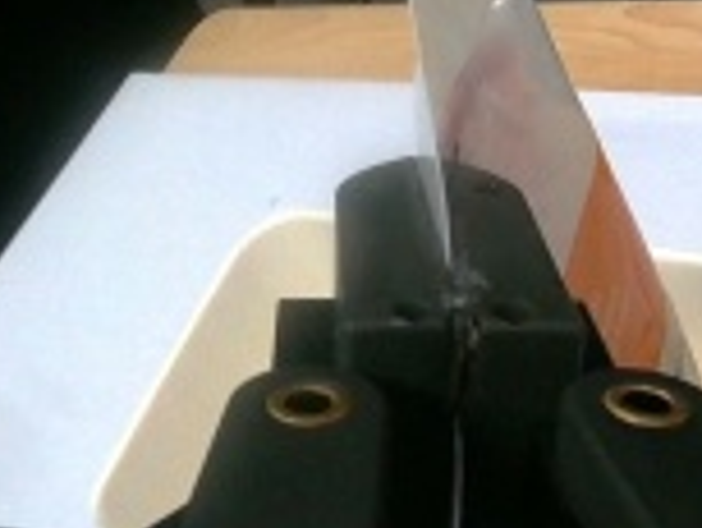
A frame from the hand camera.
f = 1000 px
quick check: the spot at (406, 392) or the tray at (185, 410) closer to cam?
spot at (406, 392)
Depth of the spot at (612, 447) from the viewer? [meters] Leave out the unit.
0.070
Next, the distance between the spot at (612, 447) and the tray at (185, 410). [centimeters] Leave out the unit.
28.5
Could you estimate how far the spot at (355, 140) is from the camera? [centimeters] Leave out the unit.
50.8
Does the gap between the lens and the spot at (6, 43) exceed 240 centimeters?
no
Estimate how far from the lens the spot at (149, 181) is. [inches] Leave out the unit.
22.5
